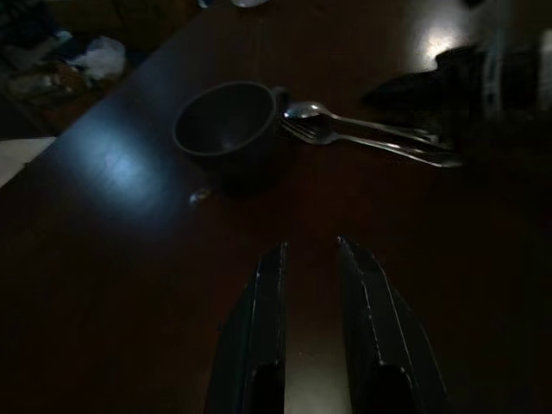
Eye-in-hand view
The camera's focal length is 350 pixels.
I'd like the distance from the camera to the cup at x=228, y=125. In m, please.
That's 0.350 m.

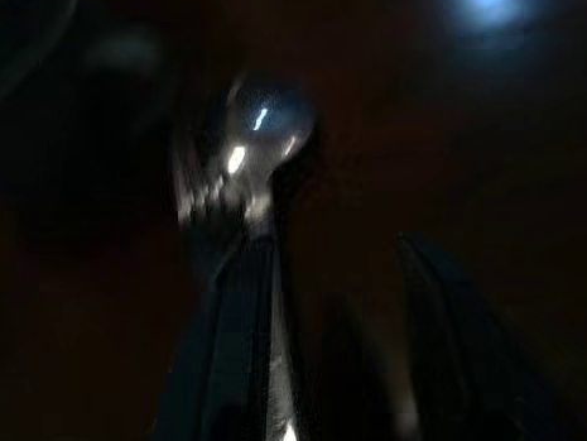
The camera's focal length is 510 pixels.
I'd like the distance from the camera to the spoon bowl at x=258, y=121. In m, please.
That's 0.153 m.

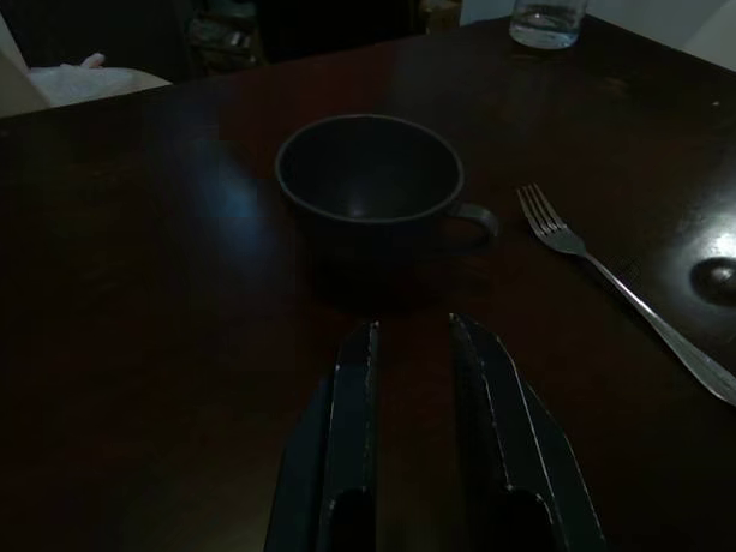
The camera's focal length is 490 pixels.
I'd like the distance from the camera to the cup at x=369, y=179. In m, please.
That's 0.291 m.

